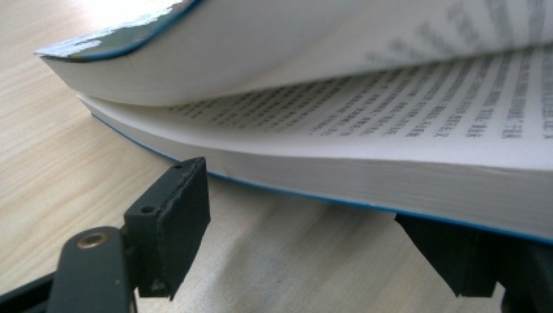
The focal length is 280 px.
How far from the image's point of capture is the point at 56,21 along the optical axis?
9.33 inches

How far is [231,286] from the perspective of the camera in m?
0.12

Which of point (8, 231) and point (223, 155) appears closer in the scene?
point (223, 155)

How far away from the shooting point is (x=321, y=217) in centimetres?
14.0

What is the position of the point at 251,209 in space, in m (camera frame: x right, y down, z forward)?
(-0.013, 0.027, 0.143)

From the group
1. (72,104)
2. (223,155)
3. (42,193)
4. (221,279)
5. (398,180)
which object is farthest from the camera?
(72,104)

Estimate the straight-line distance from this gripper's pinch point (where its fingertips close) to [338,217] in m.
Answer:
0.04

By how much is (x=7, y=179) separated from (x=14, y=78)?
0.09 metres

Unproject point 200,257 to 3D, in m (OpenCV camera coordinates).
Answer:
(-0.035, 0.047, 0.131)

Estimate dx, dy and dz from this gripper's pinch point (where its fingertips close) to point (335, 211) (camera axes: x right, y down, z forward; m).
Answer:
(0.020, 0.020, 0.028)

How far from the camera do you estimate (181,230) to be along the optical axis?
7.4 cm

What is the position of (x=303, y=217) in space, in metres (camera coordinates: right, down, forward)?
(0.013, 0.030, 0.140)

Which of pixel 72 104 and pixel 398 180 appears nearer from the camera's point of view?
pixel 398 180

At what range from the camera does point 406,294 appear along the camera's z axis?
12.1 centimetres

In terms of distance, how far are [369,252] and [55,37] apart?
0.911 feet

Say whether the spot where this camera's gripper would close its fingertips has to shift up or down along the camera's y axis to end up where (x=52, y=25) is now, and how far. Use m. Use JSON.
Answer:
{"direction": "up", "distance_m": 0.117}

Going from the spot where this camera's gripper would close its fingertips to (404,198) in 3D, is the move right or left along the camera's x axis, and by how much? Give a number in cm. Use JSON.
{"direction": "right", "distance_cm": 2.0}

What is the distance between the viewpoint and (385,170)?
66 millimetres

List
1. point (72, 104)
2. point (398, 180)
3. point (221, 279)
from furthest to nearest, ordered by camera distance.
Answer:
point (72, 104) → point (221, 279) → point (398, 180)

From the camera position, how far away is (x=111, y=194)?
5.85 inches

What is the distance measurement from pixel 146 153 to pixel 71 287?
0.411ft

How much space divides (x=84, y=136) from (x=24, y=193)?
4.2cm

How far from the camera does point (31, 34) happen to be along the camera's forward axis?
0.23m

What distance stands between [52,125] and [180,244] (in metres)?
0.16

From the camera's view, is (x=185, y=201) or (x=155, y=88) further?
(x=155, y=88)

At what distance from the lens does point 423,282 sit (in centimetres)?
12.3
